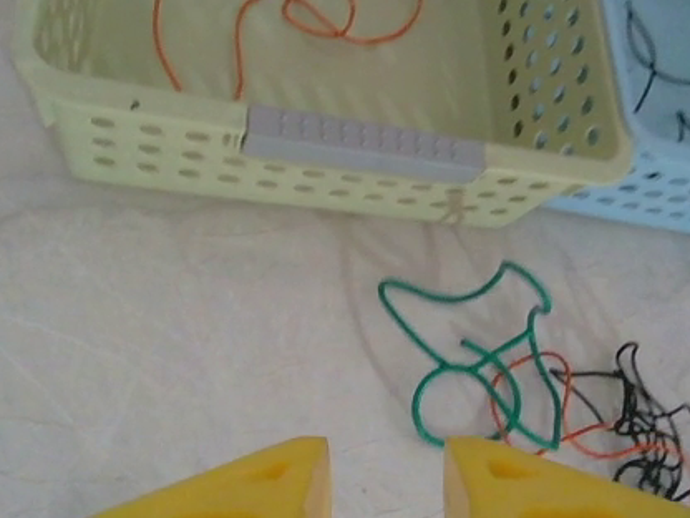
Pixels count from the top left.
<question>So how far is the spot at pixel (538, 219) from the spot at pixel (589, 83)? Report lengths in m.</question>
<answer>0.080 m.</answer>
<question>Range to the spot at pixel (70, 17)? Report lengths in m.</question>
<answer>0.227 m.</answer>
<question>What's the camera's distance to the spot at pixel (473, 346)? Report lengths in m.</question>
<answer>0.282 m.</answer>
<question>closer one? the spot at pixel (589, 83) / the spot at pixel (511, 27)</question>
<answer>The spot at pixel (589, 83).</answer>
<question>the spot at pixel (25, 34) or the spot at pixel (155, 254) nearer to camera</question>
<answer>The spot at pixel (25, 34).</answer>
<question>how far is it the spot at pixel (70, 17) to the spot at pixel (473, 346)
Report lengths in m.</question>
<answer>0.202 m.</answer>
